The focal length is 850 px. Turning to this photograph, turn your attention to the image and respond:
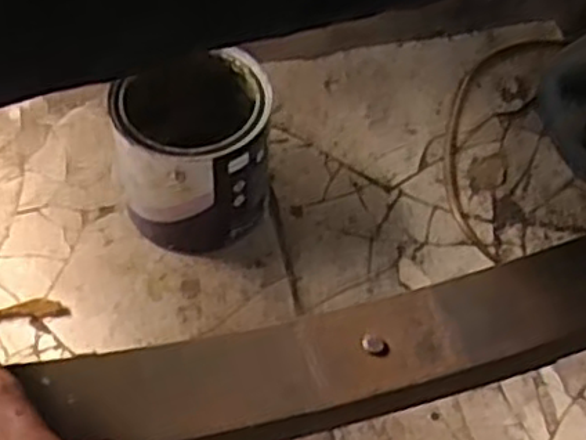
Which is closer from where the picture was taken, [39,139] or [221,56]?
[221,56]

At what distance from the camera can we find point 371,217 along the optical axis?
878 mm

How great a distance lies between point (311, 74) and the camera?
988 millimetres

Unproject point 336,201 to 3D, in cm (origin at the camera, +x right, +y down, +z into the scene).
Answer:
(4.5, -2.0, 89.3)

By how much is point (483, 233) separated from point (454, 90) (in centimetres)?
18.3

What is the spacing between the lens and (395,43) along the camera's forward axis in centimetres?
101.2

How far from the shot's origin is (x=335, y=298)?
0.833 m

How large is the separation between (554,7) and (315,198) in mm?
386

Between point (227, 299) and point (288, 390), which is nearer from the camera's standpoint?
point (288, 390)

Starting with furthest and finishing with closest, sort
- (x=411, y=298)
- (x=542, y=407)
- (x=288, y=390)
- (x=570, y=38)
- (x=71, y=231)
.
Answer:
(x=570, y=38)
(x=71, y=231)
(x=542, y=407)
(x=411, y=298)
(x=288, y=390)

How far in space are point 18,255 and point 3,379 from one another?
0.461 m

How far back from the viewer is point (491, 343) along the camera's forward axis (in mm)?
555

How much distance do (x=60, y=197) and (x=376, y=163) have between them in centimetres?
33.7

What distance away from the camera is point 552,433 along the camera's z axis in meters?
0.764

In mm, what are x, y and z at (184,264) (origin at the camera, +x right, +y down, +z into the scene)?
(-108, 45, 841)

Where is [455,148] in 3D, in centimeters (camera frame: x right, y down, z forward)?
(17.5, -7.7, 92.5)

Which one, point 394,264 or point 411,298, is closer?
point 411,298

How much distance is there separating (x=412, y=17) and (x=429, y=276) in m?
0.340

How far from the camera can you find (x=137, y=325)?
805mm

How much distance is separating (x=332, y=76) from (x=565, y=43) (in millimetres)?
269

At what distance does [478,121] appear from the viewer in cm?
94.1

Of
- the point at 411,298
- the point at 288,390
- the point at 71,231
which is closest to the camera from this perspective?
the point at 288,390

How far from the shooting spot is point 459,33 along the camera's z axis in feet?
3.361
